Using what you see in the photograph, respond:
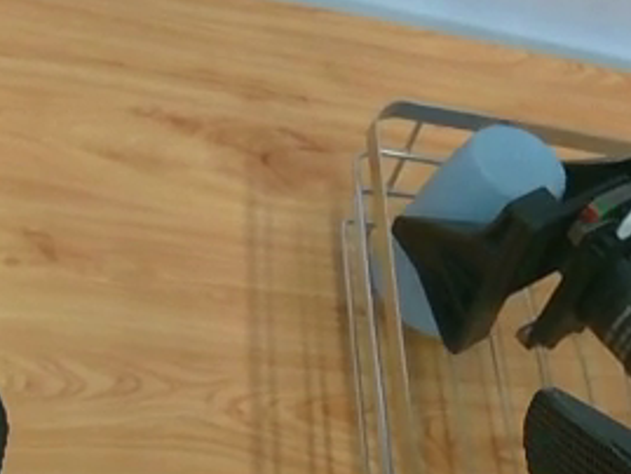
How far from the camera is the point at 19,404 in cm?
44.6

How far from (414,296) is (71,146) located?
0.224 meters

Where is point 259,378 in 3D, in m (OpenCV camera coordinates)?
(-0.031, 0.078, 0.499)

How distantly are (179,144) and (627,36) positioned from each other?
424mm

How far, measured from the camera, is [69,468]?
0.436m

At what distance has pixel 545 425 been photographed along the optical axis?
0.464 feet

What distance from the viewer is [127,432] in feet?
1.498

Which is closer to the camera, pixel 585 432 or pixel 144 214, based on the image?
pixel 585 432

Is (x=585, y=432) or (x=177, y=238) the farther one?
(x=177, y=238)

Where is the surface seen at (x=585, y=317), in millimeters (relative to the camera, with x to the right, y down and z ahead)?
(119, 36, 410)

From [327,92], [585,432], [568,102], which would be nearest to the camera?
[585,432]

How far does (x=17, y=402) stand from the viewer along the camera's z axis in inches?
17.55

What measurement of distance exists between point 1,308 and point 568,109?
459 millimetres

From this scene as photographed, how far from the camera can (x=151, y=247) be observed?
52.3 cm

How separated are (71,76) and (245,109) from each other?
11.3 centimetres

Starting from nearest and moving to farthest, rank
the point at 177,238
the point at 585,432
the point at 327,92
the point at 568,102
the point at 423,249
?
the point at 585,432
the point at 423,249
the point at 177,238
the point at 327,92
the point at 568,102

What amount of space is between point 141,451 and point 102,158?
186 millimetres

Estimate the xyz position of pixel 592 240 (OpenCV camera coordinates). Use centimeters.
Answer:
(11.6, 0.2, 39.1)

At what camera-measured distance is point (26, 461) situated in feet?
1.413

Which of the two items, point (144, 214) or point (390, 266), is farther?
point (144, 214)

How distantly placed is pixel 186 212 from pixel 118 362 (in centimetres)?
11.0

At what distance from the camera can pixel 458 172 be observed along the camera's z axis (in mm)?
457

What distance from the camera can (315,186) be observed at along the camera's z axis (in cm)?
59.1
